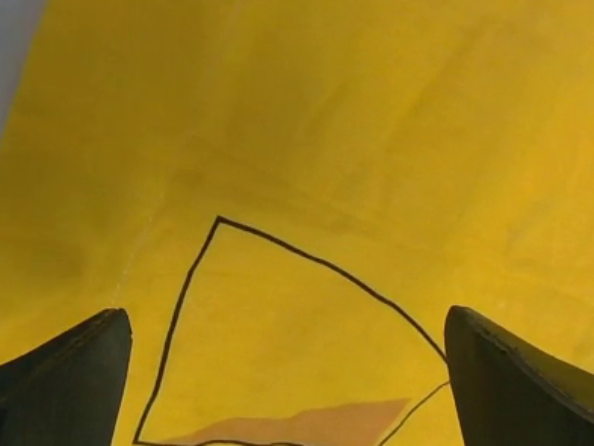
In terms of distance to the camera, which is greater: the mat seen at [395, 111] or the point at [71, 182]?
the mat seen at [395, 111]
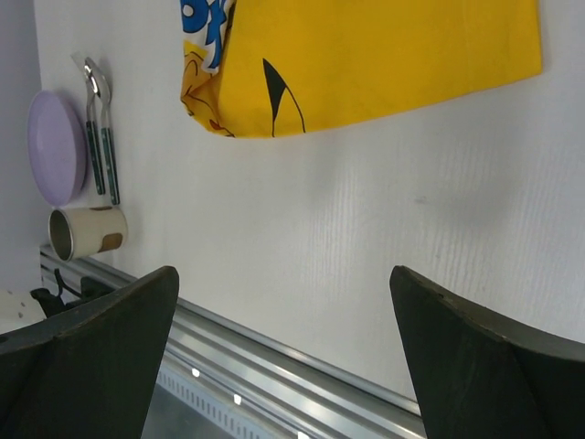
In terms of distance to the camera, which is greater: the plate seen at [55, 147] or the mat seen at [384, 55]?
the plate
